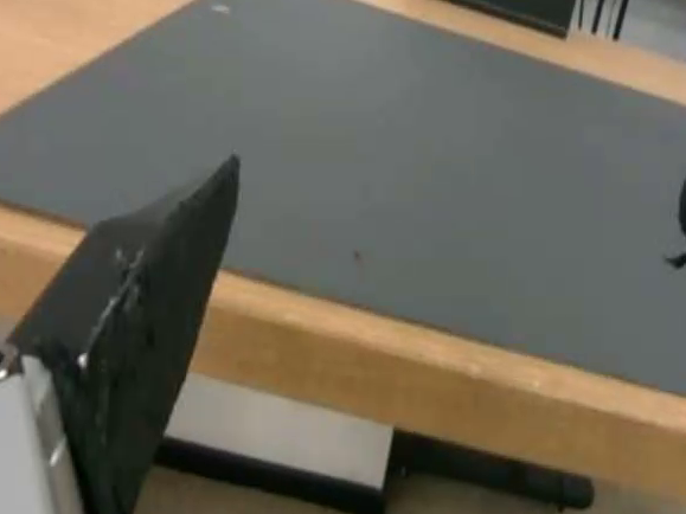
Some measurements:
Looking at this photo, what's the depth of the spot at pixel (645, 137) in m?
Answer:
0.402 m
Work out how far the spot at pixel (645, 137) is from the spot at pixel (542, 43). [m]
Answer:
0.224 m
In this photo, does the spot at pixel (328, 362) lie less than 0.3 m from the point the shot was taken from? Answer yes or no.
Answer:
yes
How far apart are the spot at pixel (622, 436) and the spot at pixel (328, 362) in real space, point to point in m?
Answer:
0.098 m
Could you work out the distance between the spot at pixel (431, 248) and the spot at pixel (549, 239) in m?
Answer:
0.062 m
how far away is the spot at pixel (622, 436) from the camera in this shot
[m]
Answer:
0.184 m
